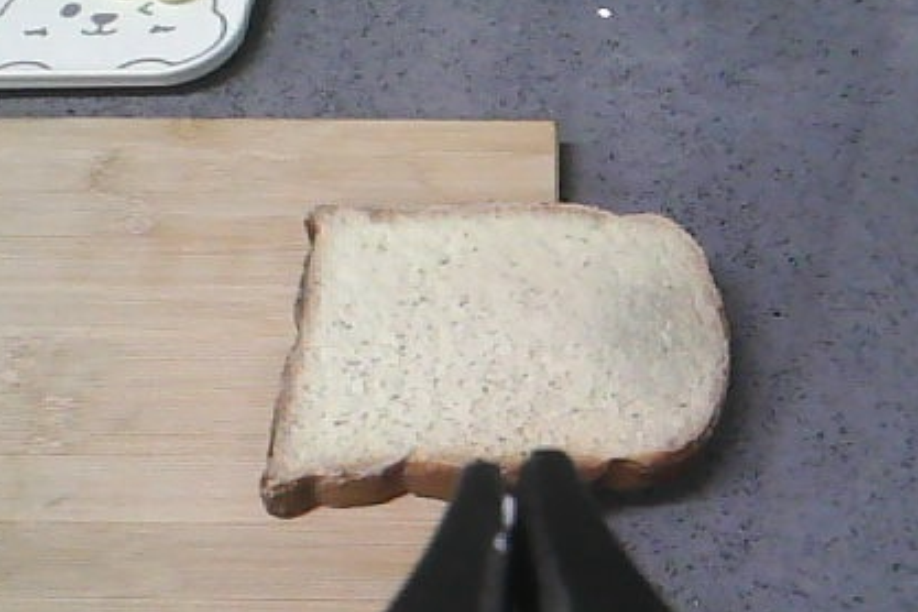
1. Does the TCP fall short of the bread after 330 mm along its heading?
No
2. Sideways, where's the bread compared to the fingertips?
Left: 8 mm
